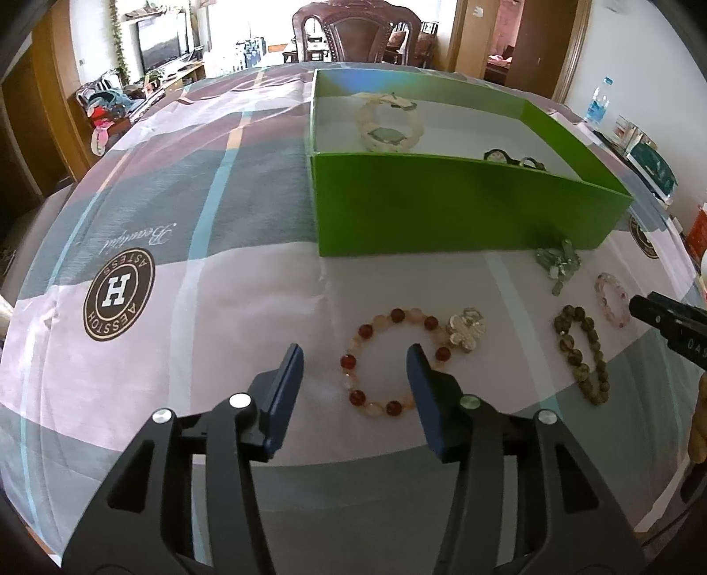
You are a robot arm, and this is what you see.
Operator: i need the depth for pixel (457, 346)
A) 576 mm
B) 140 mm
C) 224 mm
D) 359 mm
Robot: B
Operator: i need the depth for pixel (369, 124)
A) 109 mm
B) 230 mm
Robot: B
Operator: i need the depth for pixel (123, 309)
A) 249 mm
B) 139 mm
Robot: B
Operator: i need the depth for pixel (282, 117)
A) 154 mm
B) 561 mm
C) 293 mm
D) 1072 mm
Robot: C
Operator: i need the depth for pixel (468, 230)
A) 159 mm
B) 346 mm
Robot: A
